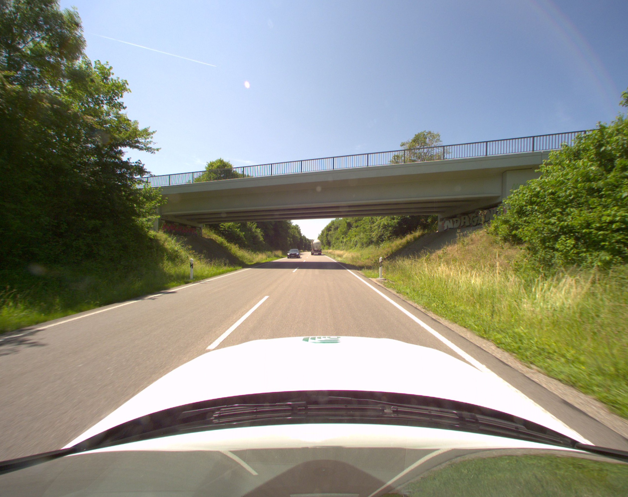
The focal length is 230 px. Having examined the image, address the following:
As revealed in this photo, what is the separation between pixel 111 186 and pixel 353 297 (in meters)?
12.3

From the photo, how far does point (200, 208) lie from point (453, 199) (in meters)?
20.4

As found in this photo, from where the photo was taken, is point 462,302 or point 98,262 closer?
point 462,302

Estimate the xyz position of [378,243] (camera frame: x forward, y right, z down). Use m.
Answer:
(31.63, 8.10, -0.49)

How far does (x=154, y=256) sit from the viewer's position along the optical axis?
16.3 metres

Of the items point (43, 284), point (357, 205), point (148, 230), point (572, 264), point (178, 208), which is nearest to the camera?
point (572, 264)

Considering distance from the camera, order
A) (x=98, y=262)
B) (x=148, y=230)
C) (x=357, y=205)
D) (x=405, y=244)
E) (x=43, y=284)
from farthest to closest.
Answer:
(x=405, y=244) → (x=357, y=205) → (x=148, y=230) → (x=98, y=262) → (x=43, y=284)

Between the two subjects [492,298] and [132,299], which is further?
[132,299]

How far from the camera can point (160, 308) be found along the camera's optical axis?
6126 mm

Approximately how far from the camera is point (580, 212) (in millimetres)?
7045

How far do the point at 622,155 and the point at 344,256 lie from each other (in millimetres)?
27572

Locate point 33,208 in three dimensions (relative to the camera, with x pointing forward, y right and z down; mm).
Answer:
(8737, -10611, -1434)

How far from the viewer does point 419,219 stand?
1070 inches

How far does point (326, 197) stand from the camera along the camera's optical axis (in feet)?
62.1

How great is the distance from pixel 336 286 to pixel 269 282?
3.33 meters

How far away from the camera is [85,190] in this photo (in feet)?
37.1

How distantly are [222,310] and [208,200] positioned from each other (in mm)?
18406

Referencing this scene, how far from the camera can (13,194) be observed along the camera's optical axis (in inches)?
329

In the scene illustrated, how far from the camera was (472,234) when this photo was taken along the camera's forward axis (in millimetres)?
14209

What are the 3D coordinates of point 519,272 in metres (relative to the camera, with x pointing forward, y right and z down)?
(8.57, 7.34, 0.92)

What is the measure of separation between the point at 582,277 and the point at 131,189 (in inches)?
761

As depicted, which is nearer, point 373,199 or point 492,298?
point 492,298

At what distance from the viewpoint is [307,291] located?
27.6 feet
